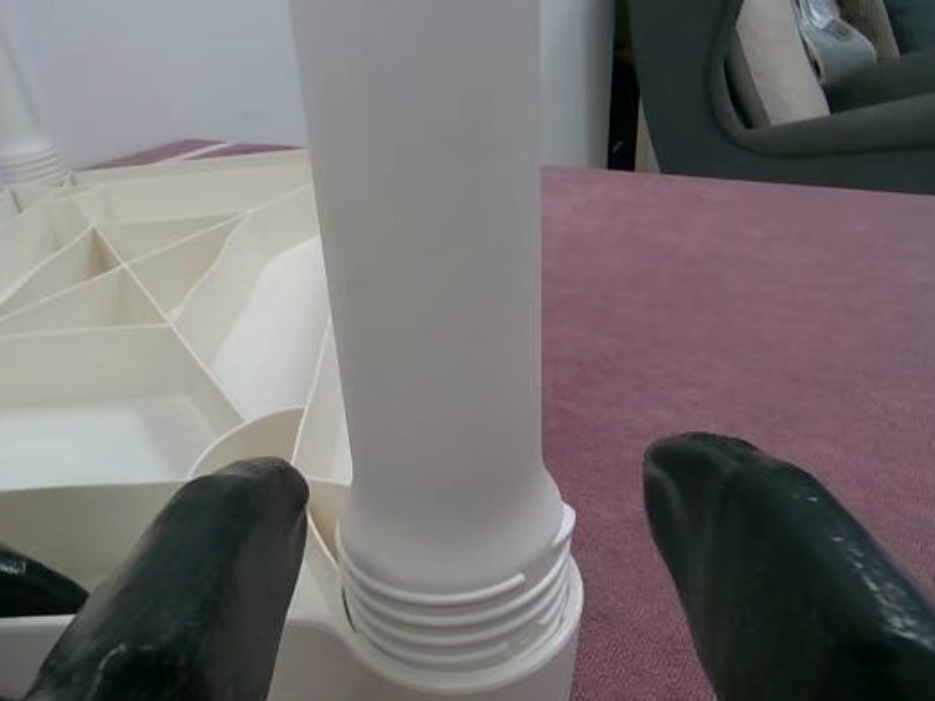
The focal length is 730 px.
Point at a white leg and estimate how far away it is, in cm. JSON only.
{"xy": [419, 88], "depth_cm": 9.4}
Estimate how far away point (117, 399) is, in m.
0.286
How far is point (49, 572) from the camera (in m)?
0.174
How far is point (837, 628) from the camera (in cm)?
6.1
